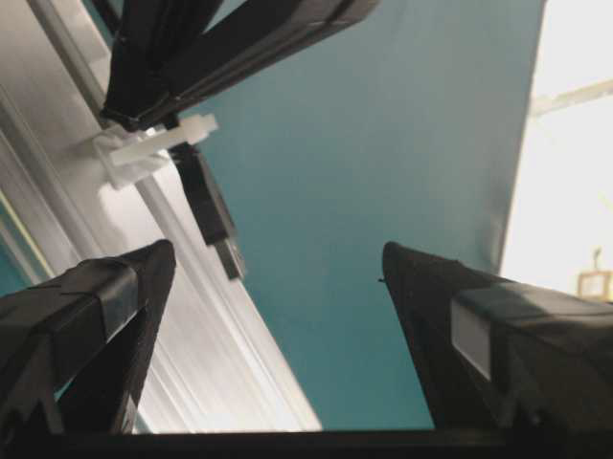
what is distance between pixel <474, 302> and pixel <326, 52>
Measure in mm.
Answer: 239
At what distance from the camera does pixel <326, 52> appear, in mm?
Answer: 320
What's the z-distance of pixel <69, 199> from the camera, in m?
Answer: 0.197
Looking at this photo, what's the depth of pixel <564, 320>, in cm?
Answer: 9.2
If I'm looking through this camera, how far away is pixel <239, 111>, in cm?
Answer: 27.9
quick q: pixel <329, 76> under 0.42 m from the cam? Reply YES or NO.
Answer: YES
